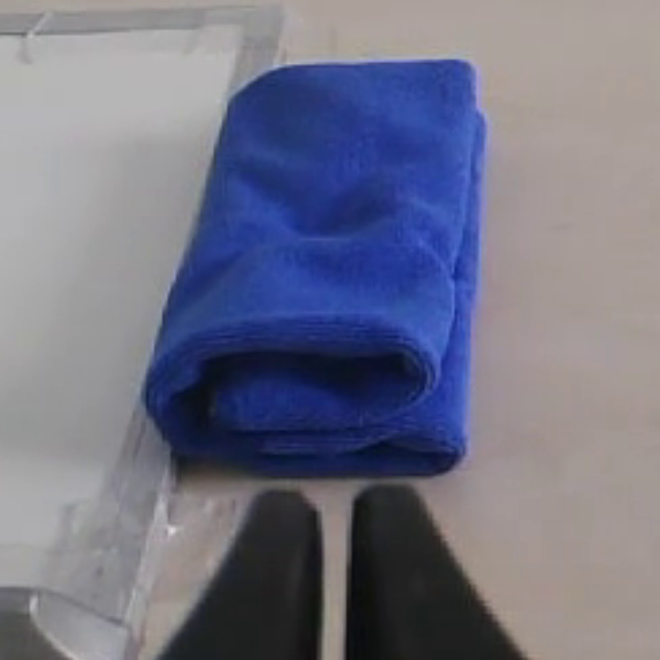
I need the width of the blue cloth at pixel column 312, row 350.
Around 8.3 cm.
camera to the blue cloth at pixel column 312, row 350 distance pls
Around 32.9 cm.
